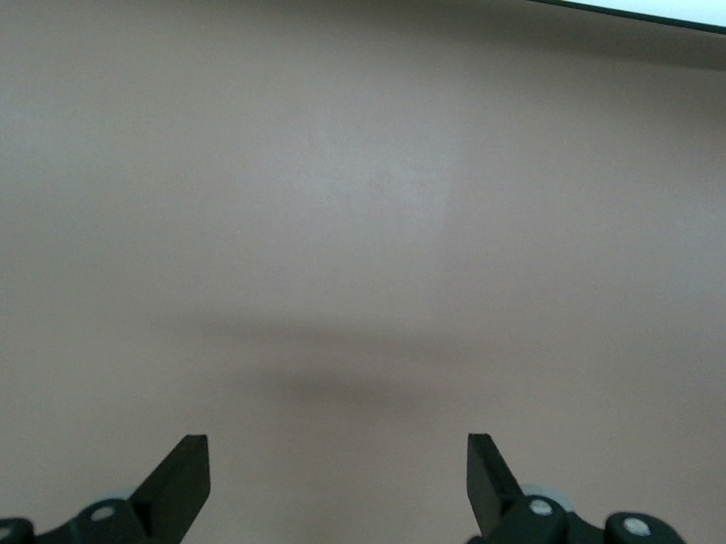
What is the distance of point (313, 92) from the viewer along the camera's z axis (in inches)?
22.56

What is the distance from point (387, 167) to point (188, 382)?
0.399 metres

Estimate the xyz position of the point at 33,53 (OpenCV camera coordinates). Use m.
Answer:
(-0.426, -0.286, 0.559)

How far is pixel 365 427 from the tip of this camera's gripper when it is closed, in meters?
0.474

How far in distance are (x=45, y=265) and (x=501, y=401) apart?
25.54 inches

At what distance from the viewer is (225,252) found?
1.930 ft

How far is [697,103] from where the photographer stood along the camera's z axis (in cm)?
58.8

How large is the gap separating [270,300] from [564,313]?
1.329 feet

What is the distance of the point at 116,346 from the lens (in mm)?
595

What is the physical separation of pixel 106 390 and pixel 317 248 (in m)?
0.351

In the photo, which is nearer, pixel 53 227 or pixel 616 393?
pixel 53 227

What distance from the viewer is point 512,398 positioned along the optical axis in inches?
24.27

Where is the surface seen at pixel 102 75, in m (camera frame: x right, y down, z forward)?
(-0.342, -0.261, 0.564)

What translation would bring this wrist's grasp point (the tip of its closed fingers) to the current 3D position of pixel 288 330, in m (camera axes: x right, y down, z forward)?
(-0.096, 0.011, 0.435)

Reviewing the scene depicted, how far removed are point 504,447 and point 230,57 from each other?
64.8 centimetres

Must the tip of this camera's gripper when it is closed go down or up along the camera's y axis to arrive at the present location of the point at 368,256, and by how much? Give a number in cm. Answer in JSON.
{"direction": "up", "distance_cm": 9.0}

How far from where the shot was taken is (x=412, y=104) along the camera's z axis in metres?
0.578

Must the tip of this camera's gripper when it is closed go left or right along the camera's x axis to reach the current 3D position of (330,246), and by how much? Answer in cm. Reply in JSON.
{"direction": "left", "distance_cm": 3.8}

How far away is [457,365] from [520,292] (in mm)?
132

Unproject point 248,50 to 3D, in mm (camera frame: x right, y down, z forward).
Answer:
(-152, -294, 566)

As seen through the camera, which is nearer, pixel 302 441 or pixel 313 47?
pixel 313 47

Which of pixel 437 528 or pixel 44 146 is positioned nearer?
pixel 44 146

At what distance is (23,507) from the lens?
2.000 ft

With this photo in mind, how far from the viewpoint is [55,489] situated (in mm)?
609

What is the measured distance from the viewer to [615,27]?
0.576m
